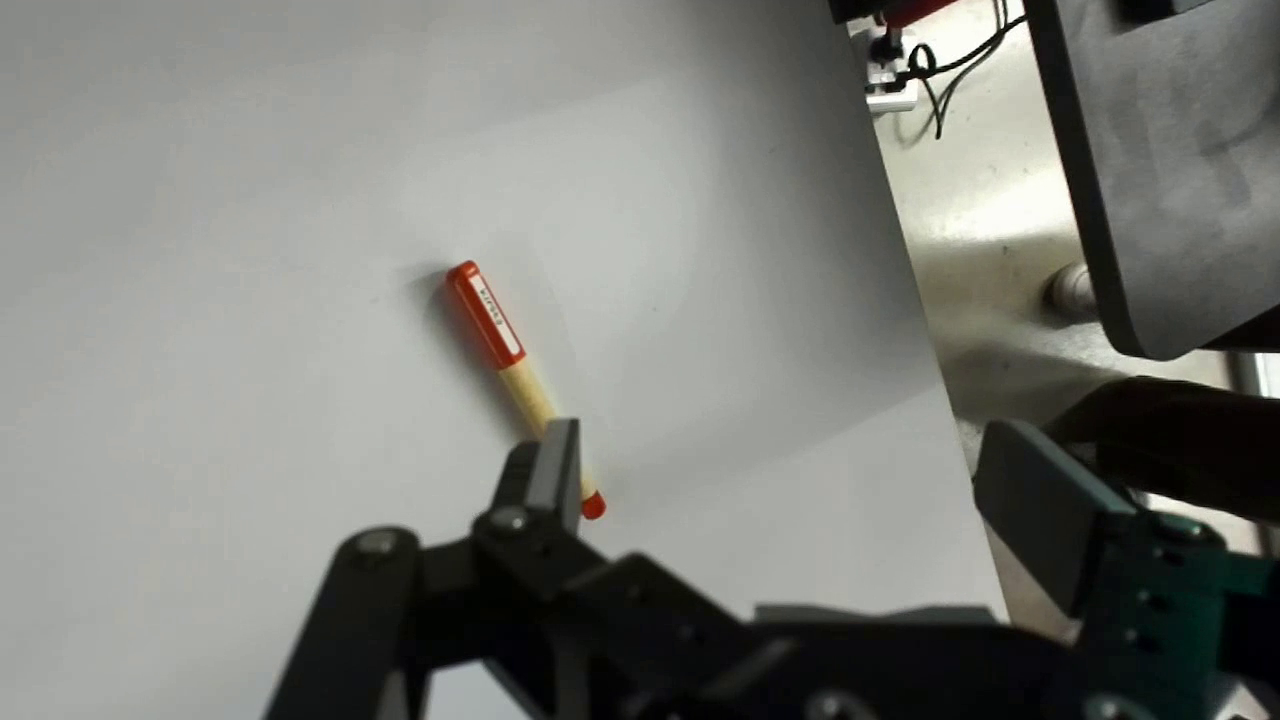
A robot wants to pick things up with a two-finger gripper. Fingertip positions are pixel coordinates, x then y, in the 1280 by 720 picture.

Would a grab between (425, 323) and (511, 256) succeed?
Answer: Yes

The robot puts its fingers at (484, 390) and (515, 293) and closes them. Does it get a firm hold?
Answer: No

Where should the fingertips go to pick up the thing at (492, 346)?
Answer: [[463, 365], [537, 324]]

